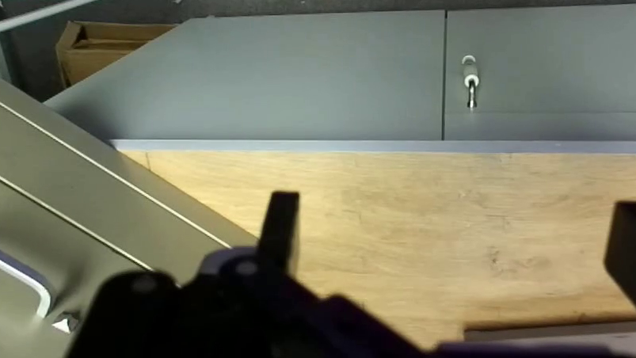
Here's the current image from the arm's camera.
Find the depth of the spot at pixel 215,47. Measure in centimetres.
It's roughly 140.2 cm from the lens.
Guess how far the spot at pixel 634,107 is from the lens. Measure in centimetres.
Maybe 93.1 cm.
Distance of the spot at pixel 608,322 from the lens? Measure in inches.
The depth is 36.7 in.
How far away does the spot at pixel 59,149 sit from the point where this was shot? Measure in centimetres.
Close to 81.0 cm.
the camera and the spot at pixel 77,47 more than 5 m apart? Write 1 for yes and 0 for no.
0
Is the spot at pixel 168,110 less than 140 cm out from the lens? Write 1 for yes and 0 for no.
1
